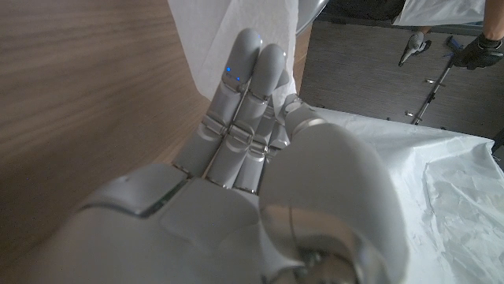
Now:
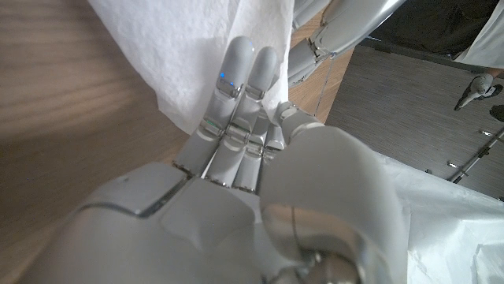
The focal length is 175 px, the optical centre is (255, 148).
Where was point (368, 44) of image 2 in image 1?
[326, 19]
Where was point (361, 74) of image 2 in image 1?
[324, 48]
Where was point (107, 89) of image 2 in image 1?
[168, 69]
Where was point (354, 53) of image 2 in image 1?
[314, 28]
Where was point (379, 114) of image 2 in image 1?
[345, 82]
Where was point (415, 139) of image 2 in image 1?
[377, 98]
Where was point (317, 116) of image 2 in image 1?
hidden
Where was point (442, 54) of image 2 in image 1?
[384, 19]
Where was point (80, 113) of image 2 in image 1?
[157, 85]
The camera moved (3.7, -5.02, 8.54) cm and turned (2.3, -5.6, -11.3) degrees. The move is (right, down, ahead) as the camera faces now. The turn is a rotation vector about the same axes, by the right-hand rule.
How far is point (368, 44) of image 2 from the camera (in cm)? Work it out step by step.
Same point in image 1: (326, 19)
Lens distortion: small, but non-square pixels can throw off triangulation
Depth by eye ≈ 127.5 cm
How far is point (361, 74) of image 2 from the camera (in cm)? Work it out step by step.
Same point in image 1: (324, 48)
Lens distortion: small, but non-square pixels can throw off triangulation
Depth by eye ≈ 139.6 cm
